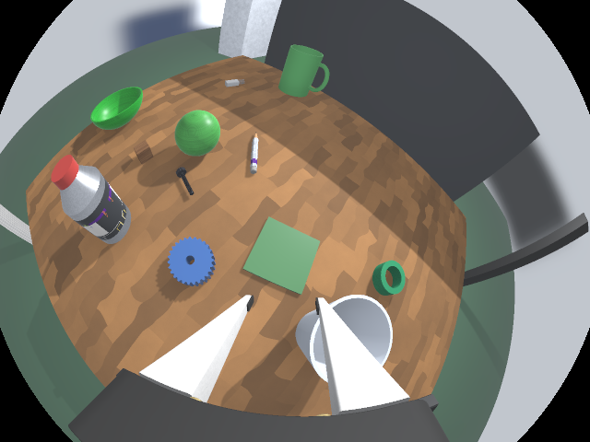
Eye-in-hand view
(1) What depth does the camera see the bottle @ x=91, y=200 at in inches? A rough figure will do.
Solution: It's about 4 in away.
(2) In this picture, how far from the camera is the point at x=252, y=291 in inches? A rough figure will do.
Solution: The point at x=252, y=291 sits about 8 in away.
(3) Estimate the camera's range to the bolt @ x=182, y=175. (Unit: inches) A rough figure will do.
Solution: Roughly 9 in from the viewpoint.
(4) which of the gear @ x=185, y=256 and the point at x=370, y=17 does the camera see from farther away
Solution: Farther: the point at x=370, y=17
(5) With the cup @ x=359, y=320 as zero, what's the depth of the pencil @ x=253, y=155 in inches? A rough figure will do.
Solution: 4 in more distance.
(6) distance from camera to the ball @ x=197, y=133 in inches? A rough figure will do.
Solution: It's about 8 in away.
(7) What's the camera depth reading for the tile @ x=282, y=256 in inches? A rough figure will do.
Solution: About 9 in.
